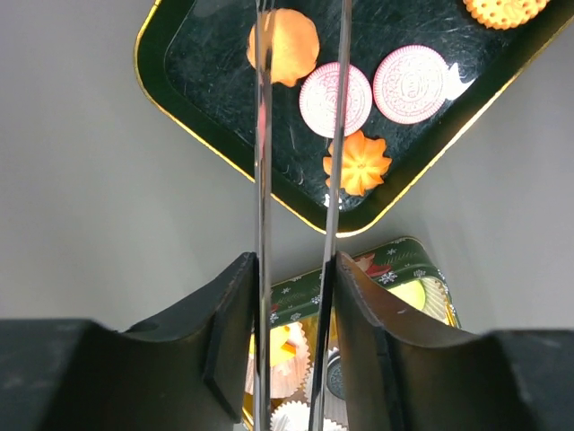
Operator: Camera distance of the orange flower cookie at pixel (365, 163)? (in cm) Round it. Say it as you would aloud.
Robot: Twenty-two centimetres
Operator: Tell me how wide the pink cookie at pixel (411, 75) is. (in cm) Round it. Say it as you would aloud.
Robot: Four centimetres
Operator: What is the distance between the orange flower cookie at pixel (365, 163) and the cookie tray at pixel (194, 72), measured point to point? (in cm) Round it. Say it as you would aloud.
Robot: Twelve centimetres
